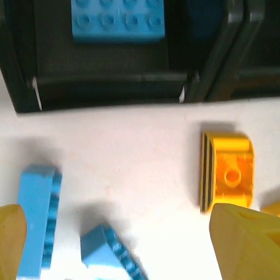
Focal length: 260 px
**How far off is the upturned yellow curved brick at <228, 171> from the hand's fingertips, in cm?**
roughly 12.4 centimetres

